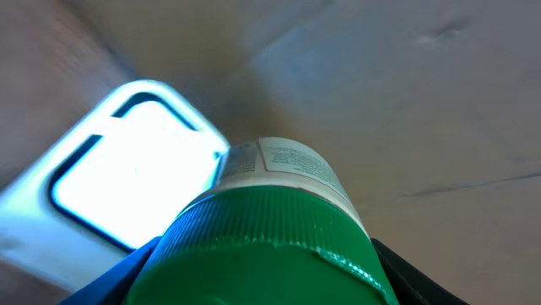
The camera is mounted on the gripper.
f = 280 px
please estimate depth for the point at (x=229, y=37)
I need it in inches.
7.8
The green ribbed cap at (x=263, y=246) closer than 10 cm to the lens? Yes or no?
yes
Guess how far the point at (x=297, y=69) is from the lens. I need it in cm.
18.7
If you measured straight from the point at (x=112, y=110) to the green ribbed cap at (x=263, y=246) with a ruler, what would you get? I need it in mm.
140
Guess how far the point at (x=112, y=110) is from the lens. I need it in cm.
15.6
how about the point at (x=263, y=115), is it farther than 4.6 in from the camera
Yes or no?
yes
